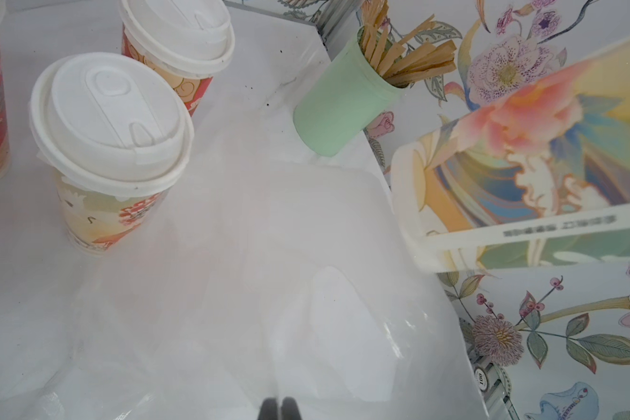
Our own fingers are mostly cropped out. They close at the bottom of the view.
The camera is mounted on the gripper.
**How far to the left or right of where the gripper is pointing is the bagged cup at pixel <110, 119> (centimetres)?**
Left: 9.6 centimetres.

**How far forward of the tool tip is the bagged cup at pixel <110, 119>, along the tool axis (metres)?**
0.125 metres.

